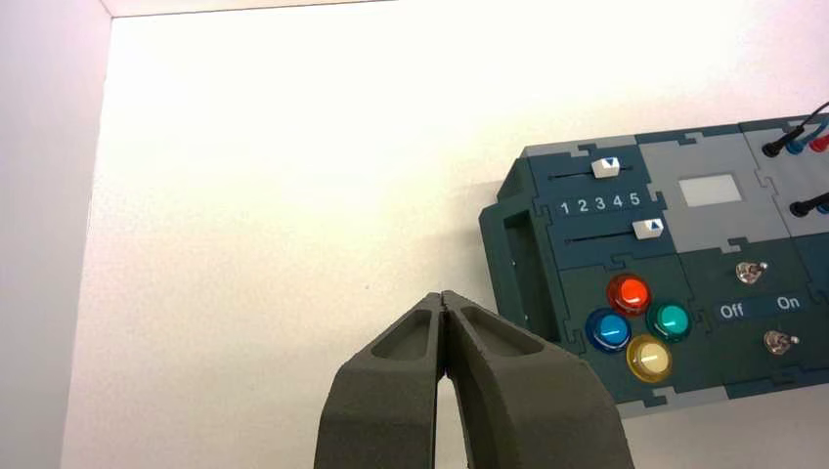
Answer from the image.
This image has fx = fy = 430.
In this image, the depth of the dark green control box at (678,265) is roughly 32.7 centimeters.
